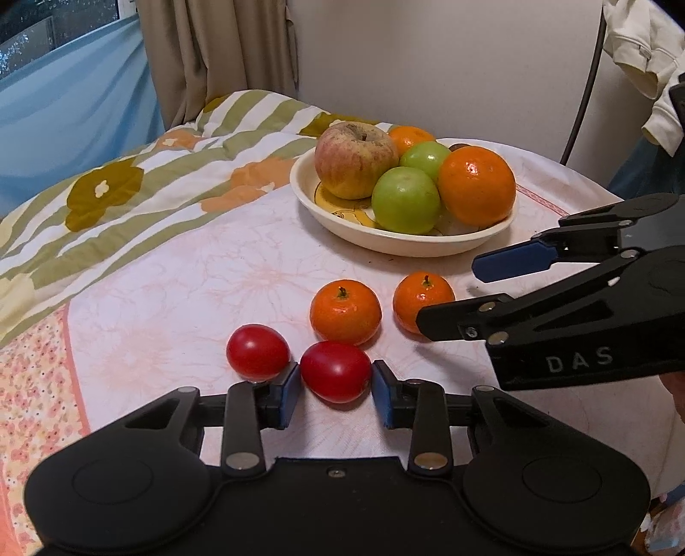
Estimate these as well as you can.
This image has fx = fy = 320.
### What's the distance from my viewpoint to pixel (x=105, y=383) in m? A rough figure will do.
0.16 m.

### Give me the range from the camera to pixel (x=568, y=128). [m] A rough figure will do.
0.61 m.

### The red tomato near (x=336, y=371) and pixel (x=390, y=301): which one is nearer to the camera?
The red tomato near (x=336, y=371).

